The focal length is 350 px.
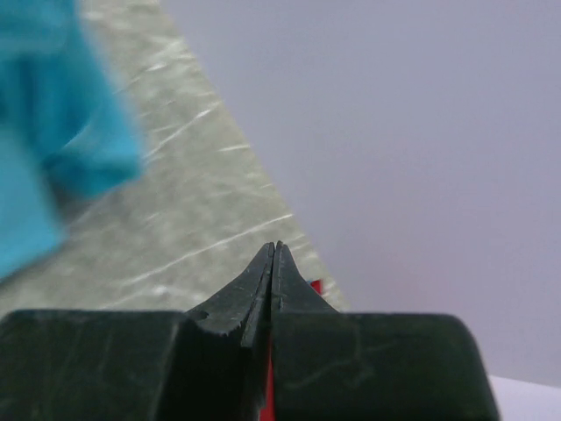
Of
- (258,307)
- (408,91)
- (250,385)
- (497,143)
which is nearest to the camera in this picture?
(250,385)

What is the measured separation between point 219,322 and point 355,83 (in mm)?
423

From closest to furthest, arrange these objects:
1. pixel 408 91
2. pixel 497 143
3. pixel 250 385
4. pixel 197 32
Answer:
pixel 250 385 → pixel 497 143 → pixel 408 91 → pixel 197 32

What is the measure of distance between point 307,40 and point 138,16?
11.77 inches

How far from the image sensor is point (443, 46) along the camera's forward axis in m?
0.355

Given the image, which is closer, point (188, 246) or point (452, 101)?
point (452, 101)

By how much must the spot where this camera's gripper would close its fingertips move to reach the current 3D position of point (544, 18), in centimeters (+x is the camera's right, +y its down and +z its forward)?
(22.9, -18.3, 14.7)

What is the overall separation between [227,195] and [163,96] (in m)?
0.188

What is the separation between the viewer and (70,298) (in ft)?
1.393

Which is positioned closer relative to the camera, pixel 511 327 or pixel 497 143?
pixel 497 143

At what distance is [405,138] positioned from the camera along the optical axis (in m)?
0.433

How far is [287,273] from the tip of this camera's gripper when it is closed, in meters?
0.041

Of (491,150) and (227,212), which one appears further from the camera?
(227,212)

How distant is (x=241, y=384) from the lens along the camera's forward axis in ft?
0.199

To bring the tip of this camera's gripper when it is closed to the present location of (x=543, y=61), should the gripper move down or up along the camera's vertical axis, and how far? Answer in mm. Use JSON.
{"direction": "up", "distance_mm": 152}

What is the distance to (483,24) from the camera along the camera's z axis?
1.064ft

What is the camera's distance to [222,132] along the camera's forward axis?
0.600m

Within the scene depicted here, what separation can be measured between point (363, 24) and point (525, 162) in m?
0.235

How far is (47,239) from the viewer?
1.374 feet

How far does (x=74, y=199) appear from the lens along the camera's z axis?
17.65 inches

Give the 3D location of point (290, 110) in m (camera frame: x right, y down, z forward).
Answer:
(0.005, -0.150, 0.528)

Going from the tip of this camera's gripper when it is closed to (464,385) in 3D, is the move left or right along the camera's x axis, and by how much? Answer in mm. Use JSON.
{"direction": "right", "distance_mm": 21}

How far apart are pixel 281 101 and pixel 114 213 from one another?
29.3cm

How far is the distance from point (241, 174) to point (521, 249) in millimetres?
427

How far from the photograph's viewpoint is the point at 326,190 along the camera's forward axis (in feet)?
1.869

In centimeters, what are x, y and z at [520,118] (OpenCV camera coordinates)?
(23.6, -9.1, 34.5)

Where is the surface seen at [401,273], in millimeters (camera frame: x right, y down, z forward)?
(186, 105, 561)
